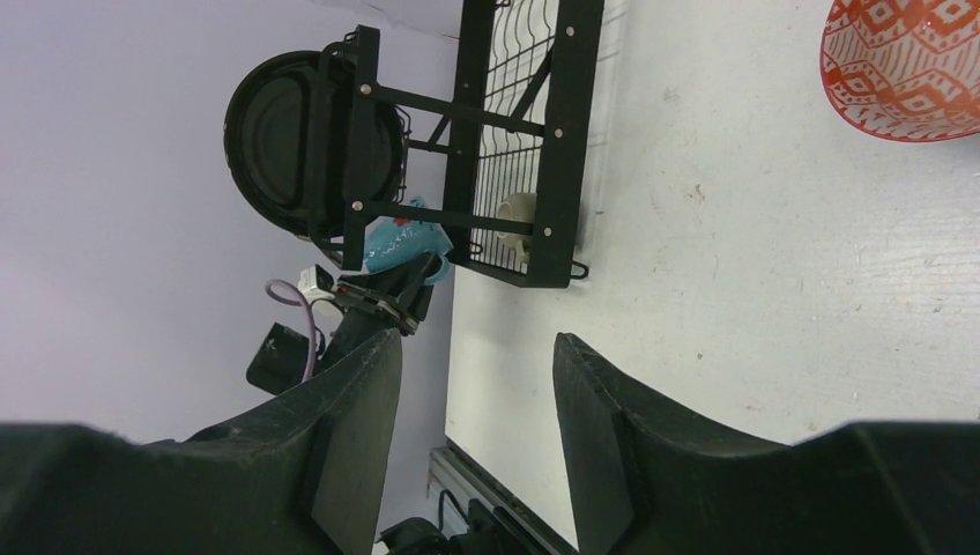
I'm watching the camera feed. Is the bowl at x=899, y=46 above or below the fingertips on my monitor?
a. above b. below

a

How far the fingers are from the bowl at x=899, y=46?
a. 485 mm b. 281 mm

b

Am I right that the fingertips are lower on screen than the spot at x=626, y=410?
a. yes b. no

b

